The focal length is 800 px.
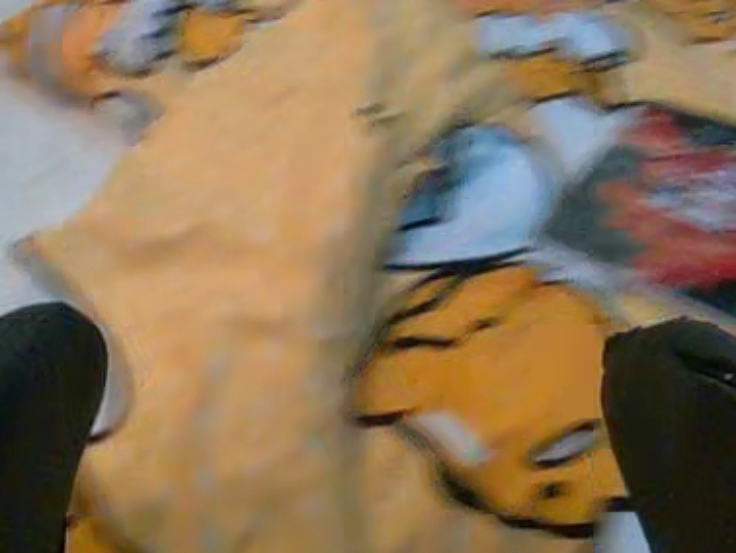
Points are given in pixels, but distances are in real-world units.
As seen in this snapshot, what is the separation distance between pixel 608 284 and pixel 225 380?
0.186 metres

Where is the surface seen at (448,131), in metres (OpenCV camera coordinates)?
(0.043, -0.079, 0.448)

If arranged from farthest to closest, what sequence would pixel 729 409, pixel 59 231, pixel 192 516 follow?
1. pixel 59 231
2. pixel 192 516
3. pixel 729 409

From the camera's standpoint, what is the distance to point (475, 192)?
440 millimetres

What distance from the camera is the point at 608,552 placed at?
31.3cm

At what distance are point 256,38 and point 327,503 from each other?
0.329 metres

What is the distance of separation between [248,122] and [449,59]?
0.127 meters

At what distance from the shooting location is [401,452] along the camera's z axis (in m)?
0.353

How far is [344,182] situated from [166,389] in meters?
0.131

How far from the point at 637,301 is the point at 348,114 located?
0.172 m

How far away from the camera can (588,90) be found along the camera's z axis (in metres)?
0.532

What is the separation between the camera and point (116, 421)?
1.184 feet

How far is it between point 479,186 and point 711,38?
241 mm

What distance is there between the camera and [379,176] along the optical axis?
1.319 ft

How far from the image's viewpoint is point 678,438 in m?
0.088

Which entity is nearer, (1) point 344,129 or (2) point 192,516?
(2) point 192,516

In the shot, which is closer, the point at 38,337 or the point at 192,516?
the point at 38,337

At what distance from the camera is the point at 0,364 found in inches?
3.04

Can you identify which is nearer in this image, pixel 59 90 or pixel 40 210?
pixel 40 210

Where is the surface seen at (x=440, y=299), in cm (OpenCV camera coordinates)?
(3.4, 1.2, 38.6)

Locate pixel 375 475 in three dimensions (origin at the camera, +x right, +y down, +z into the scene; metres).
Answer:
(0.003, 0.089, 0.355)

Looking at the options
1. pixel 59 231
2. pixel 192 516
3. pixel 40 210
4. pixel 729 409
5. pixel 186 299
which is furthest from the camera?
pixel 40 210

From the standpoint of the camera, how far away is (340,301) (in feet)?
1.198
